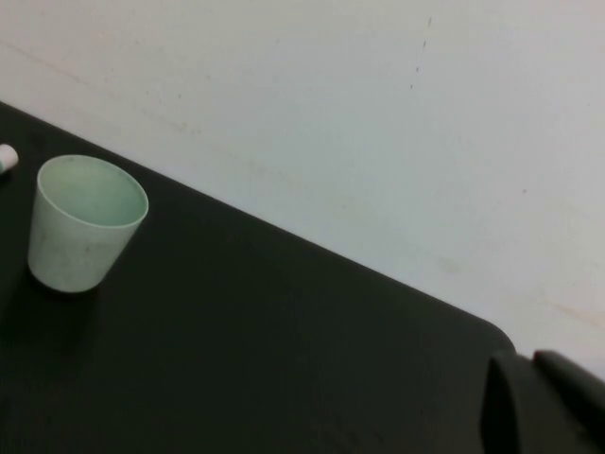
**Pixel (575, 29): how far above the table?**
Pixel (575, 29) is 32.9 centimeters above the table.

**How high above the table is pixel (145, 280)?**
Measured up from the table, pixel (145, 280) is at 0.0 centimeters.

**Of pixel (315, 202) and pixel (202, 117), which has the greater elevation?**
The one that's higher is pixel (202, 117).

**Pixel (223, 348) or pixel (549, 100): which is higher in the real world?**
Of pixel (223, 348) and pixel (549, 100), pixel (549, 100) is higher.

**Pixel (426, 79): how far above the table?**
Pixel (426, 79) is 22.6 centimeters above the table.

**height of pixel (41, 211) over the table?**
Pixel (41, 211) is 7.2 centimeters above the table.

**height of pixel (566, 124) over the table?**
Relative to the table, the height of pixel (566, 124) is 25.5 centimeters.

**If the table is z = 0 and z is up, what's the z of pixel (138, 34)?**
Pixel (138, 34) is 12.9 centimeters above the table.

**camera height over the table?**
The camera is 35.6 centimeters above the table.

